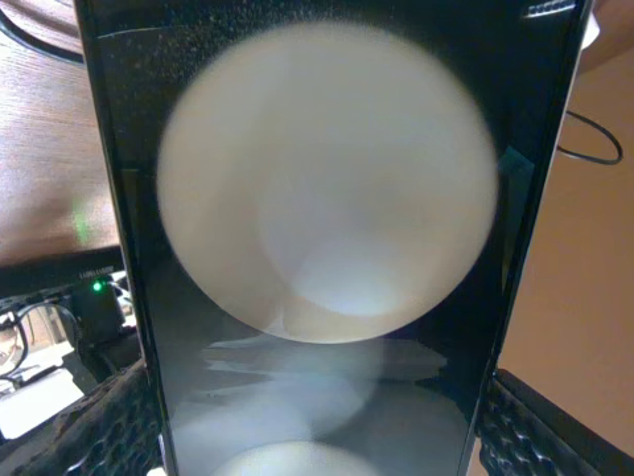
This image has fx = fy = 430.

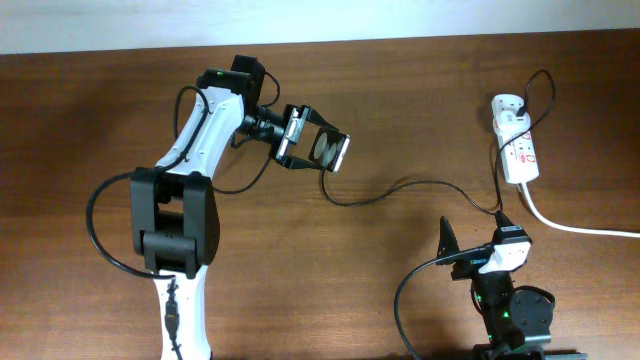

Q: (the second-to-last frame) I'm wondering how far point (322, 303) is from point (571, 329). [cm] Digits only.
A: 81.8
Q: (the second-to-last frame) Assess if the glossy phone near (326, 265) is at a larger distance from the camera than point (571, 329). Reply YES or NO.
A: NO
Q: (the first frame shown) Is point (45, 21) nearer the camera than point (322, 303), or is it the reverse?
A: point (322, 303)
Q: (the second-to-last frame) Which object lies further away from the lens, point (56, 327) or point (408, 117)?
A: point (56, 327)
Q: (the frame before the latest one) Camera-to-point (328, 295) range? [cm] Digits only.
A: 7.8
